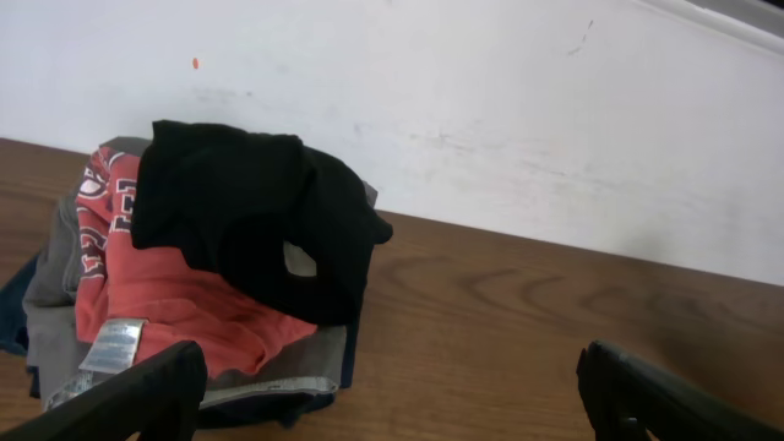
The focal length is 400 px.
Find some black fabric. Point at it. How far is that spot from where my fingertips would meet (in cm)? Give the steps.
Where the fingertips would meet: pixel (390, 361), depth ≈ 9.5 cm
Black fabric: pixel (240, 191), depth ≈ 26.8 cm
Ahead = object depth - fingertip depth = 26.8 - 9.5 = 17.3 cm
Right of the fingertips ≈ -10.3 cm
Down from the fingertips ≈ -5.3 cm
Distance = √(ahead² + right² + down²) = √(17.3² + (-10.3)² + (-5.3)²) = 20.8 cm
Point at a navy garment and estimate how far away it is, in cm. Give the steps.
Position in the image: (12, 293)
Opposite edges: (10, 352), (19, 271)
Size in pixels = √((19 - 10)² + (352 - 271)²) = 81 px
Actual size ≈ 7.3 cm
Depth = focal length × actual size / size in pixels = 400 × 7.3 / 81 = 36.0 cm
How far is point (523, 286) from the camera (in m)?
0.579
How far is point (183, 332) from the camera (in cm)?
28.6
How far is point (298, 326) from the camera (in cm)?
33.4
